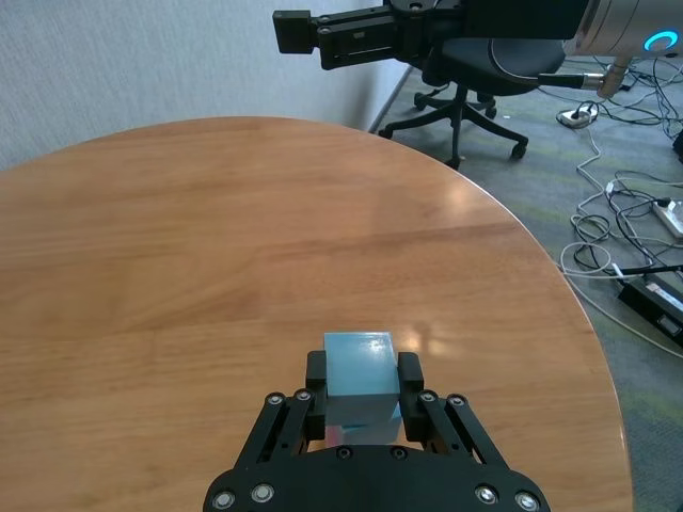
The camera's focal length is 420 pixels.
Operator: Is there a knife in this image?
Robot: no
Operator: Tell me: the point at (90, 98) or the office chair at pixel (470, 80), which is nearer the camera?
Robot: The point at (90, 98) is nearer.
